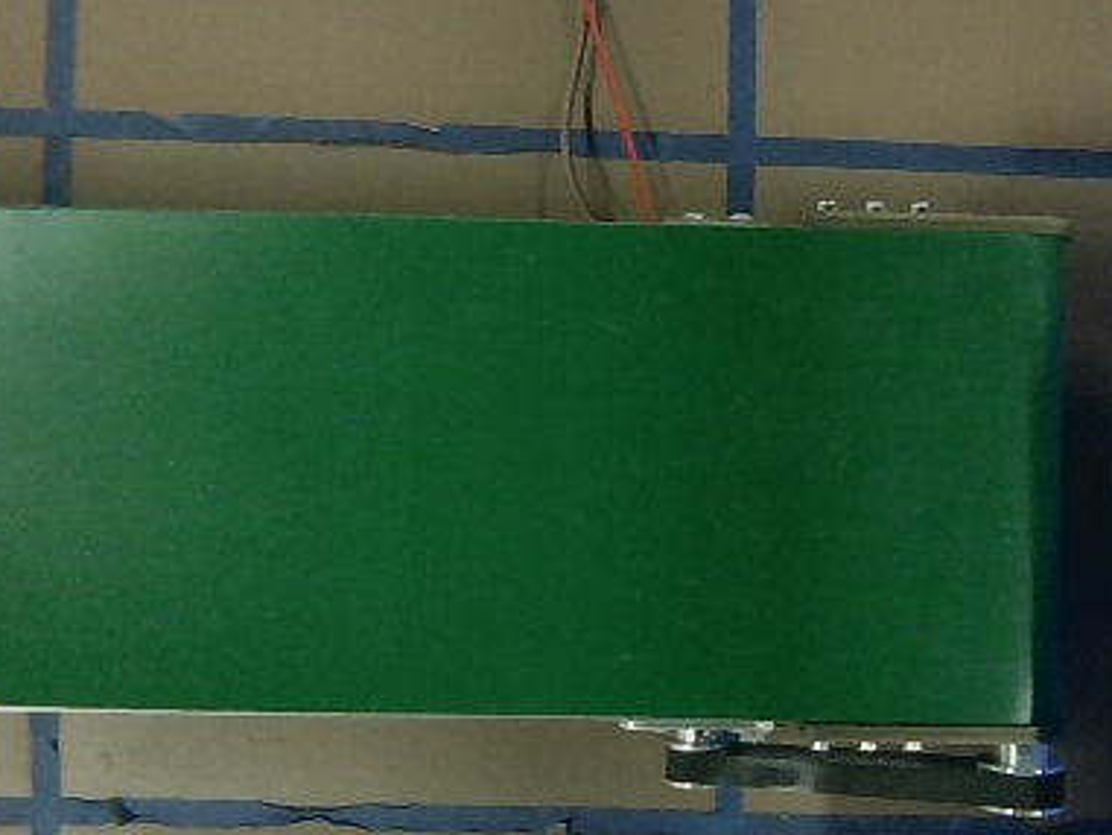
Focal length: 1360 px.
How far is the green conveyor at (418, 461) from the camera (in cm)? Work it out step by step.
True span ≈ 14.7 cm
Edges: (416, 713), (421, 219)
Apparent span = √((421 − 416)² + (713 − 219)²) = 494 px
Distance from the camera = focal length × true span ÷ apparent span = 1360 × 14.7 ÷ 494 = 40.5 cm
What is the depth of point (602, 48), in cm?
47.6
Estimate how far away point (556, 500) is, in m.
0.408
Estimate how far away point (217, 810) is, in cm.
47.7
